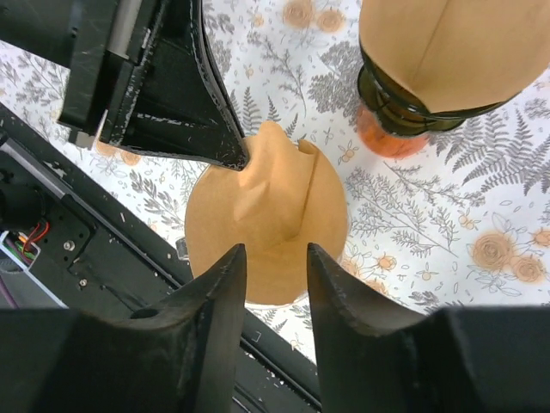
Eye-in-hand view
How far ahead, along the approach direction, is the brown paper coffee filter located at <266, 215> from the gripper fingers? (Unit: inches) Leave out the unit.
2.7
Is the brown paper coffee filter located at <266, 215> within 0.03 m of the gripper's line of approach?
no
